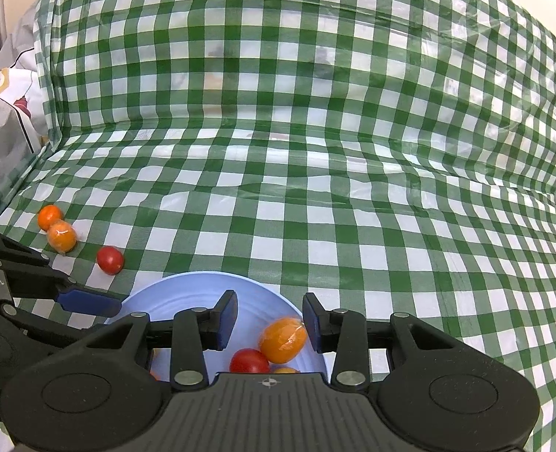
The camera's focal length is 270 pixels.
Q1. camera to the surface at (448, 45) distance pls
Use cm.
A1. About 34.6 centimetres.

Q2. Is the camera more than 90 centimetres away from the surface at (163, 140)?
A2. no

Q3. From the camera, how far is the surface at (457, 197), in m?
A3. 0.401 metres, roughly.

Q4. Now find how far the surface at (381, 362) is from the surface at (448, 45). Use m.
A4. It's about 0.515 metres.

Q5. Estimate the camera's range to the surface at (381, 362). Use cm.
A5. 21.3 centimetres.

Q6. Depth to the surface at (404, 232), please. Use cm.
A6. I'd estimate 33.2 centimetres.

